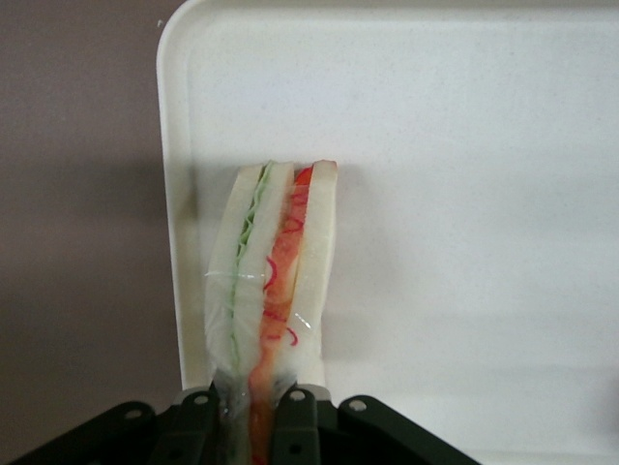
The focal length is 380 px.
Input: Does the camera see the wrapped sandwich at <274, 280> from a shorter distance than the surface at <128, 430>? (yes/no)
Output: no
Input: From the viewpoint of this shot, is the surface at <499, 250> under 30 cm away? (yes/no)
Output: yes
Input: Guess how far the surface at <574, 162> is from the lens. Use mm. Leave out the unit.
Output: 187
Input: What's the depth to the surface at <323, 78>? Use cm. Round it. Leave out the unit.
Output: 18
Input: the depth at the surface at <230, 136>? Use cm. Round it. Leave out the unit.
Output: 19
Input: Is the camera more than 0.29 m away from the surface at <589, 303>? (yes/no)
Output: no
